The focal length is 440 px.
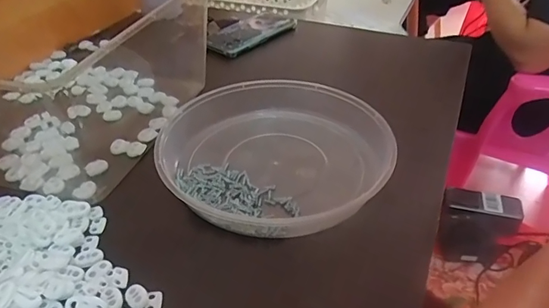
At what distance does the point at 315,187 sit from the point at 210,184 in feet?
0.345

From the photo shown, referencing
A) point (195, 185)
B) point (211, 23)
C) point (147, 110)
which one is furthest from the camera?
point (211, 23)

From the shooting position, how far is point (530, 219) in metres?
1.412

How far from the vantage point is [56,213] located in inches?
15.68

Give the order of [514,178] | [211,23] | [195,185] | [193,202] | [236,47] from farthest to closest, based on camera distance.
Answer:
1. [514,178]
2. [211,23]
3. [236,47]
4. [195,185]
5. [193,202]

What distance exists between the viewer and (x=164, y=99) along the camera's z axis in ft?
1.864

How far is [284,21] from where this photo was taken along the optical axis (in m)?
0.762

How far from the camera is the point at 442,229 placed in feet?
2.520

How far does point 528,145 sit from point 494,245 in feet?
1.208

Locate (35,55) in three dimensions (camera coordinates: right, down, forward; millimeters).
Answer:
(-368, -153, 679)

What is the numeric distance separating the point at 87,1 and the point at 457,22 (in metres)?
1.953

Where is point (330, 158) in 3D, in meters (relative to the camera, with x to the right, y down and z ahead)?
(0.060, 0.005, 0.471)

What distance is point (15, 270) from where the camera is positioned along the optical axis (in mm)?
344

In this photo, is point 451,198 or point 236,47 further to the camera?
point 451,198

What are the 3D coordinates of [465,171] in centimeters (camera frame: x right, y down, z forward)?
(47.4, 4.4, 109.4)

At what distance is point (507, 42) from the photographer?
88.2cm

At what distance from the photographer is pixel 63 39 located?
726 millimetres

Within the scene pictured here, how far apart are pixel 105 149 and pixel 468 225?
60.3cm

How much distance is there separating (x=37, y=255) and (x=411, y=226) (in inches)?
12.71

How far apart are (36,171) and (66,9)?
38.5cm

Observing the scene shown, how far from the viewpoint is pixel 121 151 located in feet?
1.594

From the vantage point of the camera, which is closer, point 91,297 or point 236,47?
point 91,297

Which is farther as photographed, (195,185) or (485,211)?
(485,211)
